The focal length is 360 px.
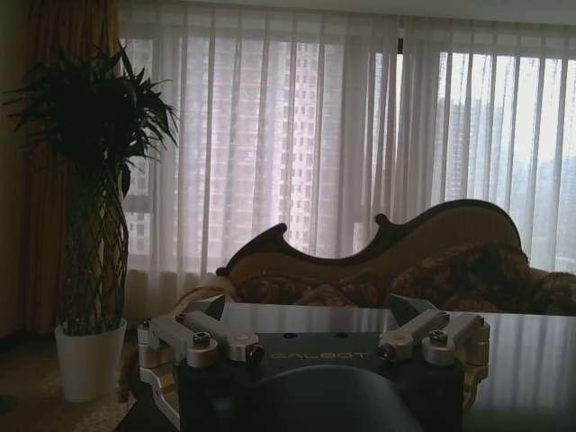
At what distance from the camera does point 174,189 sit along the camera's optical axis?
8.183ft

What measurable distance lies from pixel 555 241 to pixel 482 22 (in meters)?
1.68

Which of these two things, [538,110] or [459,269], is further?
[538,110]

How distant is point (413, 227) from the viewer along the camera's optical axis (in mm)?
1948

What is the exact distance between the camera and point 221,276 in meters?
1.89

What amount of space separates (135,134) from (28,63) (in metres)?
1.06

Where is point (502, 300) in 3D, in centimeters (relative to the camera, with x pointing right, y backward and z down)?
(99.4, -163.8, 36.7)

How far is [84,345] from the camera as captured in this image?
65.39 inches

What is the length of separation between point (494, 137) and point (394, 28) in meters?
1.06

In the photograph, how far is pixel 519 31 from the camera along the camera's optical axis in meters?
2.53

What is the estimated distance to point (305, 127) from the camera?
8.169ft

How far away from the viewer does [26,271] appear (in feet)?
7.58

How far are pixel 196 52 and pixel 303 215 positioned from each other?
1352 mm

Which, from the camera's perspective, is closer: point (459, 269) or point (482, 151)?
point (459, 269)

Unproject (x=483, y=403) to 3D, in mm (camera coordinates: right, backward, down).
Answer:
(207, -373, 194)

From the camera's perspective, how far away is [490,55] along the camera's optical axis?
2.54 metres

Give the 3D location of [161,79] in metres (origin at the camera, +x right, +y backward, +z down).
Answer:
(-0.874, -2.426, -0.973)

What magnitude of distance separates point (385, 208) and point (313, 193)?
528 millimetres

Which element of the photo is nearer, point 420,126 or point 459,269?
point 459,269

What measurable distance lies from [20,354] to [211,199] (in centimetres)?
151.0

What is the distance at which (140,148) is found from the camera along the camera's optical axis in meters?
1.86
